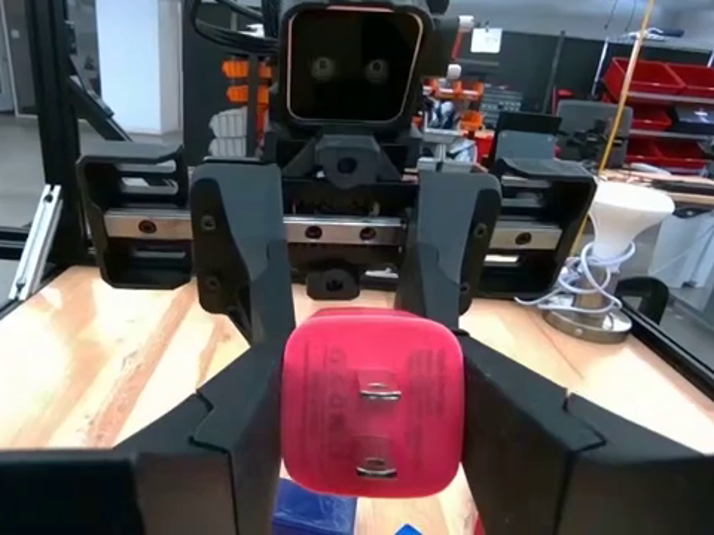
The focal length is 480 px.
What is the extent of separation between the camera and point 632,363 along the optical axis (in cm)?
55.0

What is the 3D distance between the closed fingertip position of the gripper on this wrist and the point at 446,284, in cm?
4.0

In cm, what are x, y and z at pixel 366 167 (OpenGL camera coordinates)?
(0.3, 3.6, -17.3)

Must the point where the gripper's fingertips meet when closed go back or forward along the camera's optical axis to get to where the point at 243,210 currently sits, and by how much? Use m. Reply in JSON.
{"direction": "forward", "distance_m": 0.036}

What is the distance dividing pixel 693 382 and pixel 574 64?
4.49 meters

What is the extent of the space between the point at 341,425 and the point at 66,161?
0.61 metres

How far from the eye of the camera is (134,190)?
6.67 inches

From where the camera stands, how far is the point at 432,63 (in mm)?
171

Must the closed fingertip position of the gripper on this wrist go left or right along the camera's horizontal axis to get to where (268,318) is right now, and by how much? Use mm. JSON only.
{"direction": "left", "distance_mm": 24}

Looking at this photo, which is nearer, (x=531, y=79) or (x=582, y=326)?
(x=582, y=326)

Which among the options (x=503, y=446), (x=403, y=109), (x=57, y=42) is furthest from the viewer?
(x=57, y=42)

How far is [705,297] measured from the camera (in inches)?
124.81

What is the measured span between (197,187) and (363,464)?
0.10m

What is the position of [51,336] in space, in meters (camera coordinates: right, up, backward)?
(-0.302, -0.068, -0.447)

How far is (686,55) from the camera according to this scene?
397.5 centimetres

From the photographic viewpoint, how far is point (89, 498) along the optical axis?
1.30 inches

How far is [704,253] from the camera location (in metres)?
3.25

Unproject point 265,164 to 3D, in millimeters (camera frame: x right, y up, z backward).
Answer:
(-30, 34, -156)

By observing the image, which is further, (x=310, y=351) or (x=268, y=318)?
(x=268, y=318)

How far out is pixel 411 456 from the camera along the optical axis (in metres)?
0.09

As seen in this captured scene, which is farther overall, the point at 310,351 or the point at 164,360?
the point at 164,360

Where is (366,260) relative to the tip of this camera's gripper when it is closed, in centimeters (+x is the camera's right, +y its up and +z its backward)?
(0.2, 2.2, -8.2)

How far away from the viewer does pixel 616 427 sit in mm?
66

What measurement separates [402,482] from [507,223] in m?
0.12

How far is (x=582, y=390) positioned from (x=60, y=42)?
0.67 m

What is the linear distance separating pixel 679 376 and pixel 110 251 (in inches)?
22.65

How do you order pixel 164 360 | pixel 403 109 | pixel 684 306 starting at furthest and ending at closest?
pixel 684 306 > pixel 164 360 > pixel 403 109
